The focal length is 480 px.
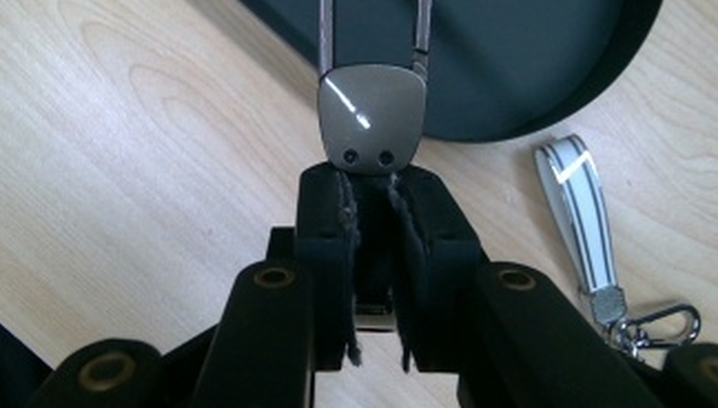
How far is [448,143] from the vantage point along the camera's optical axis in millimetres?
228

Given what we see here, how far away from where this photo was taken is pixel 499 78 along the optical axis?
0.735ft

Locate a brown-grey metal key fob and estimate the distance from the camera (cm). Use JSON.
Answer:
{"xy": [368, 120], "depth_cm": 9.4}

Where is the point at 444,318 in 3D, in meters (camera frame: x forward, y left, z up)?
(0.080, -0.014, -0.018)

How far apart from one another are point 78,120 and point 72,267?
2.79 inches

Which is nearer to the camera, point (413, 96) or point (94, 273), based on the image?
point (413, 96)

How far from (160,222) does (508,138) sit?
16.6 centimetres

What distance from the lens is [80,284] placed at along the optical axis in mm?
227

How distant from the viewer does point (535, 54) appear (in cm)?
22.4

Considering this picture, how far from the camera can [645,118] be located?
23.2 centimetres

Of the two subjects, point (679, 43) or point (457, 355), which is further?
point (679, 43)

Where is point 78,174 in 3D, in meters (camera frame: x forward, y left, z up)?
(0.220, 0.134, 0.014)

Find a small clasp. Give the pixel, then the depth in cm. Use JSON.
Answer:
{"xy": [659, 324], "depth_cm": 24.5}

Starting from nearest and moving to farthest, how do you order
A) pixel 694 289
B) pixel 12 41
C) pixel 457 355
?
pixel 457 355, pixel 12 41, pixel 694 289

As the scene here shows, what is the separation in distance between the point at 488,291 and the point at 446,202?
2.1cm

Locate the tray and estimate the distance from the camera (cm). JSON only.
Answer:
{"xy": [526, 21], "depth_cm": 22.2}

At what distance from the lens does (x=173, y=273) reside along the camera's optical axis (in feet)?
0.750

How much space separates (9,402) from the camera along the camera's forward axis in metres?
0.246

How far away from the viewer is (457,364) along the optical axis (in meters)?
0.081

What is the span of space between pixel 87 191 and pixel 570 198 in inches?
8.70
